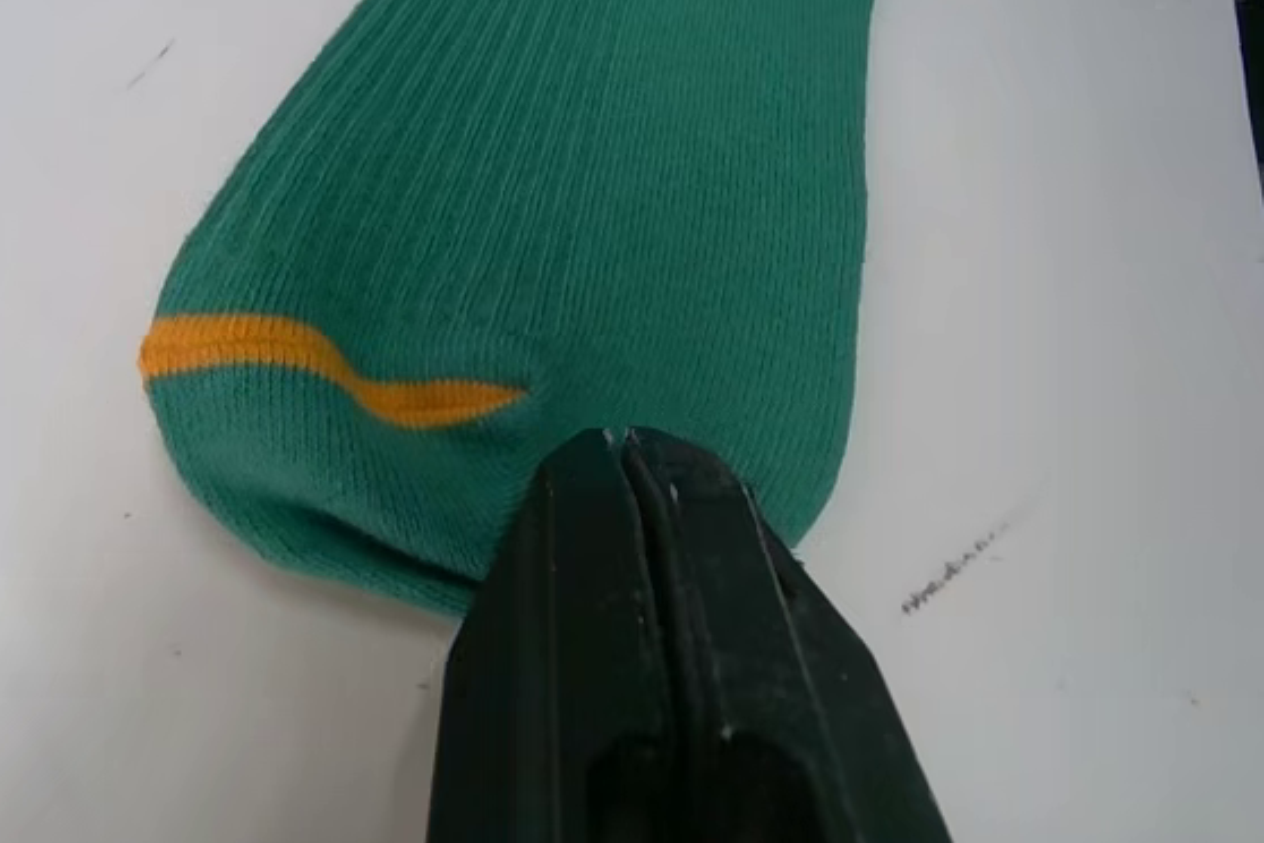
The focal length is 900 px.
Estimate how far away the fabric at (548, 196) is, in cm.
12.0
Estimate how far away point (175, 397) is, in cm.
8.8
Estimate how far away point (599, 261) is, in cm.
11.1
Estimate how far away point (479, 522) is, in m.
0.09
